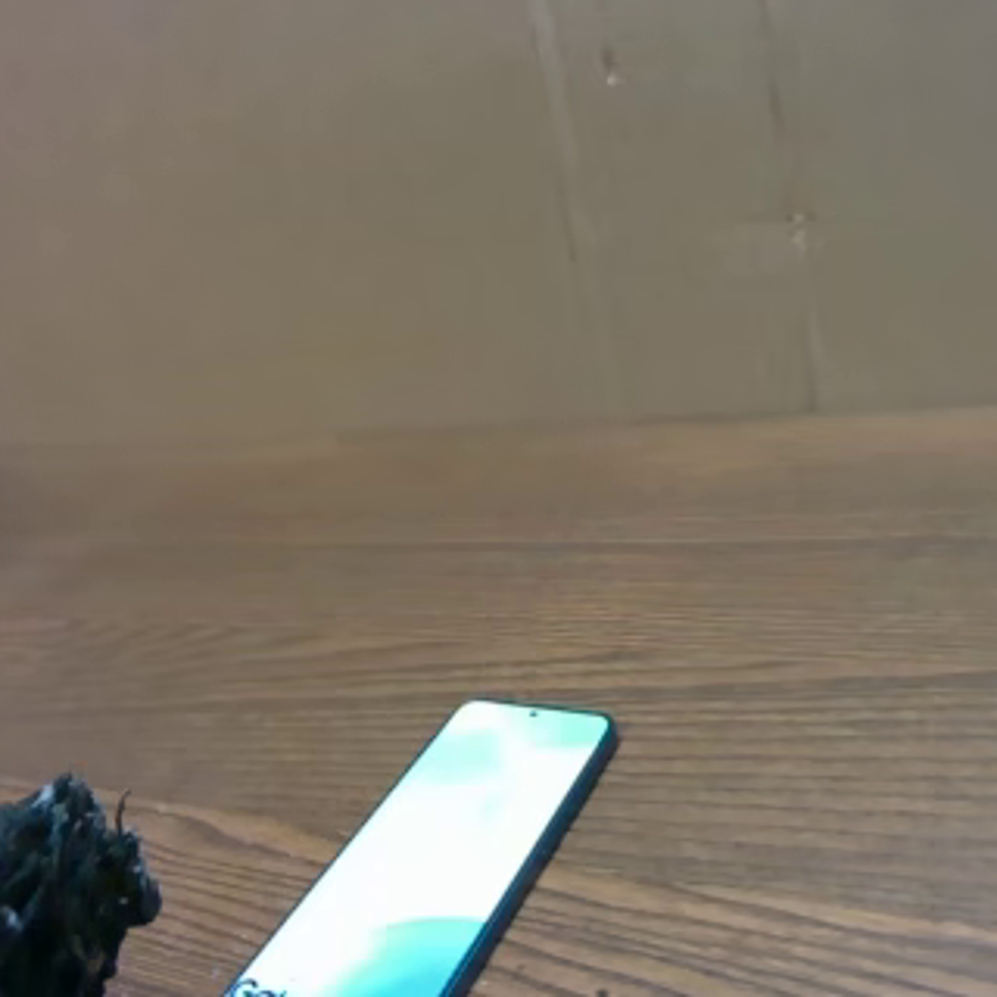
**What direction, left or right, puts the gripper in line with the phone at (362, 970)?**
left

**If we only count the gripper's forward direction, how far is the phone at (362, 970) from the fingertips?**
0.157 m

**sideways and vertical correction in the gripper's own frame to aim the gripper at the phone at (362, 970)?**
left by 0.087 m / down by 0.212 m

